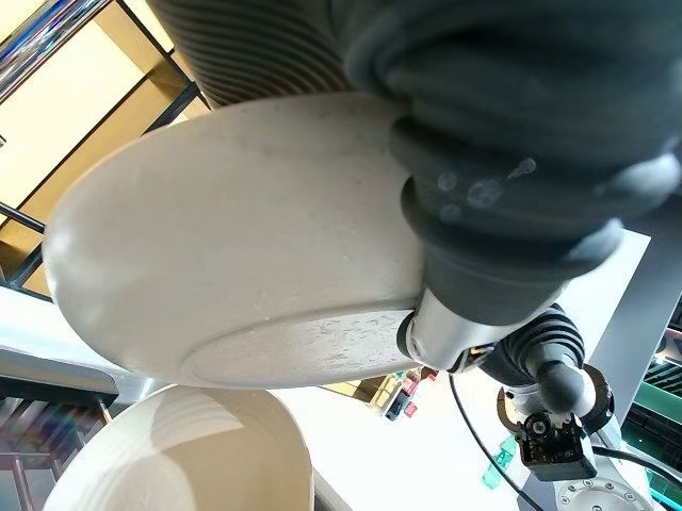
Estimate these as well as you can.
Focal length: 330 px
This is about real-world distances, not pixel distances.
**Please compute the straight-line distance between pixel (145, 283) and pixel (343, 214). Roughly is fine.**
The distance is about 7 centimetres.

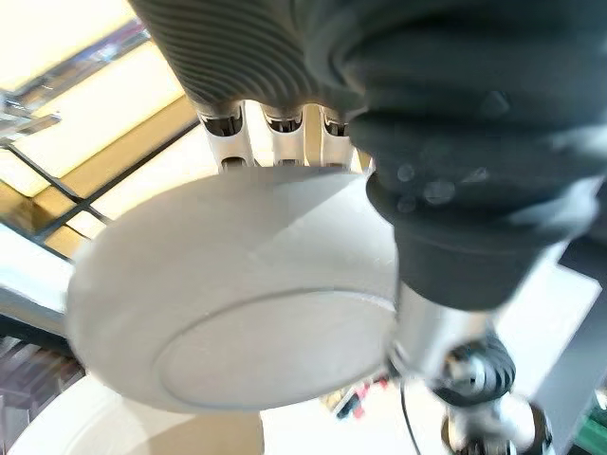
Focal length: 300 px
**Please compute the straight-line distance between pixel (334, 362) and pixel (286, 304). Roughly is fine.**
The distance is about 8 centimetres.

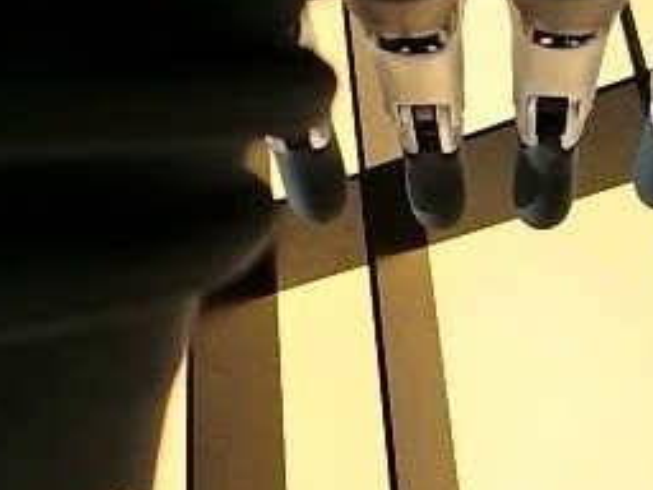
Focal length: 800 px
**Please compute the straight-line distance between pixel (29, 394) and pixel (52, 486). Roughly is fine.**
The distance is about 1 centimetre.

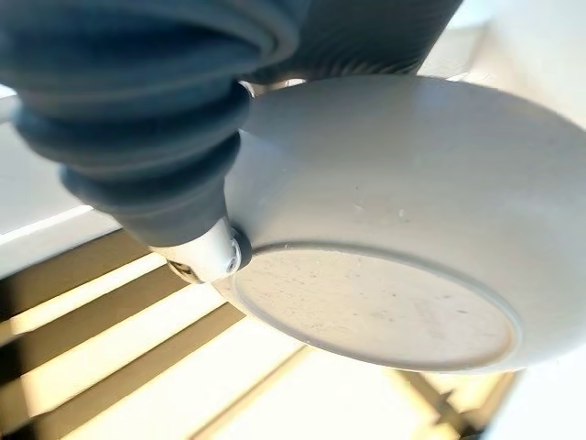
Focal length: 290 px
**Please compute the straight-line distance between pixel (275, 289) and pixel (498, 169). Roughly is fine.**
The distance is about 11 centimetres.

